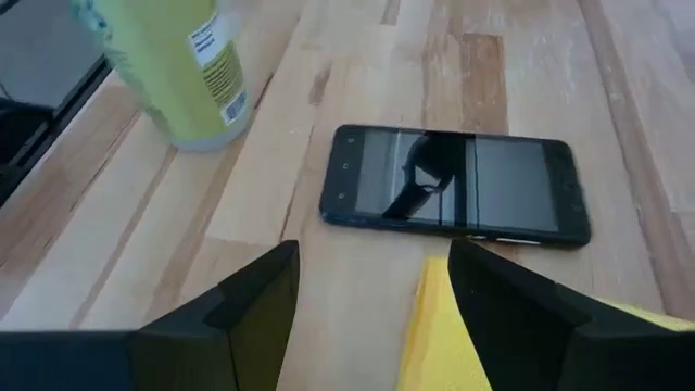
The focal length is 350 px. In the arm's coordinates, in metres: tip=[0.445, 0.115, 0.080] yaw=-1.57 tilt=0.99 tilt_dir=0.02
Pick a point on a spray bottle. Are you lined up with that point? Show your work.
Spray bottle: pixel (174, 65)
Where the gripper would land, going straight down: (374, 329)
Offset right in the picture ≈ -0.107 m
Offset up in the picture ≈ 0.125 m
Picture right, in the arm's axes = (cos(yaw), sin(yaw)) = (cos(-1.57), sin(-1.57)) = (0.001, -1.000)
Picture up, in the arm's axes = (-sin(yaw), cos(yaw)) = (1.000, 0.001)
Move = offset right · picture right + offset up · picture up = -0.107 · (0.001, -1.000) + 0.125 · (1.000, 0.001) = (0.125, 0.107) m
Goal = tip + move = (0.445, 0.115) + (0.125, 0.107) = (0.570, 0.222) m
Length of the move = √(0.125² + 0.107²) = 0.165 m
Lined up (within 0.02 m)? 0.165 ≥ 0.02, so no
